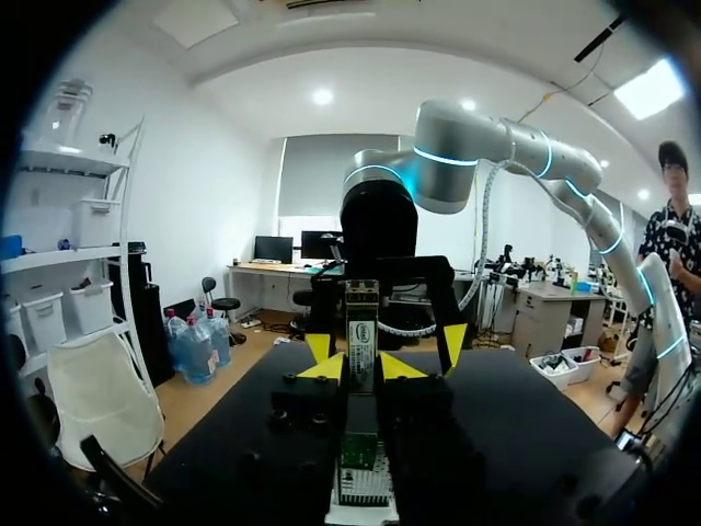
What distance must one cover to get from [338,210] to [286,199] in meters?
0.790

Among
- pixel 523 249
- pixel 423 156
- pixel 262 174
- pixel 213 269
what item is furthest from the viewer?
pixel 262 174

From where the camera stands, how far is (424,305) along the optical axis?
2.705m

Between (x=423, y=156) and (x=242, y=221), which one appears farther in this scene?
(x=242, y=221)

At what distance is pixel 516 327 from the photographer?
168.3cm

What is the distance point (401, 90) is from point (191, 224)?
8.079ft

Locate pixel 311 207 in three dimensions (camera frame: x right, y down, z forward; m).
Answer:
(-0.669, -0.814, 2.998)

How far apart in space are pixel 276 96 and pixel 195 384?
2760mm

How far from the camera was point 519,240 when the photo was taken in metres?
2.593

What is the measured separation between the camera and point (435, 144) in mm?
258

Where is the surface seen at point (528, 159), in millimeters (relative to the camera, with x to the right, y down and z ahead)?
(271, -176, 269)

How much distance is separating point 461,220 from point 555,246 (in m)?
1.592

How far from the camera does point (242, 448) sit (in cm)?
21.2

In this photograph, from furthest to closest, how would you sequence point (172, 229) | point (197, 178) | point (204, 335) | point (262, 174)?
1. point (262, 174)
2. point (197, 178)
3. point (172, 229)
4. point (204, 335)

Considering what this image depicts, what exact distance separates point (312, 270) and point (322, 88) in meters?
1.967

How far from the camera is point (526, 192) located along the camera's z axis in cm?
252.0

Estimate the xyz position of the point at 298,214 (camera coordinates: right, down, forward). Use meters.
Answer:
(-0.859, -0.736, 3.029)

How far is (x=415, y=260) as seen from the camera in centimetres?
21.3

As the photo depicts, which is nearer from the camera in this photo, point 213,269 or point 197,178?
point 197,178

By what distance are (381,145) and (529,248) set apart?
2488 millimetres

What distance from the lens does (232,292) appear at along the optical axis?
2548 millimetres

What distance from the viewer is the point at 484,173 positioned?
272.4 cm

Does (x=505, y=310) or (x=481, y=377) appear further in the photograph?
(x=505, y=310)
